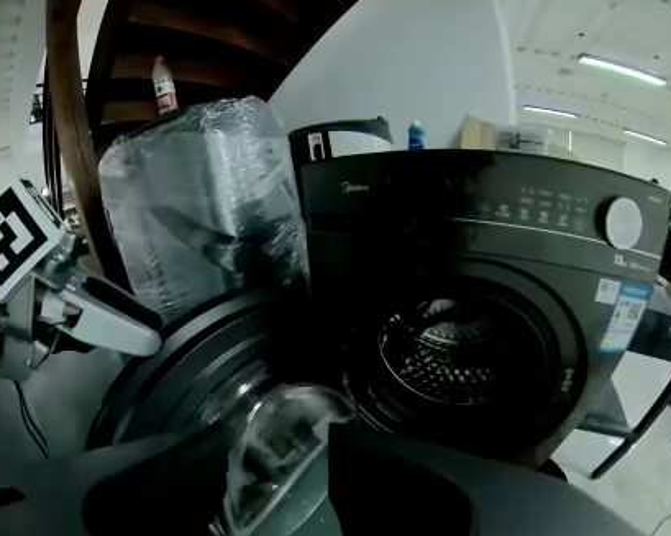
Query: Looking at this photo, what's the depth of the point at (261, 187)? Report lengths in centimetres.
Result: 73
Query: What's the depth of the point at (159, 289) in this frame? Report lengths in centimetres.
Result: 72
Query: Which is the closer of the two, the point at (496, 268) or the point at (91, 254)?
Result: point at (496, 268)
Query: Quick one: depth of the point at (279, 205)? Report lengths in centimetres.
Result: 83
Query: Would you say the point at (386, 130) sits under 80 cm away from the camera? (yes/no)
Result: No
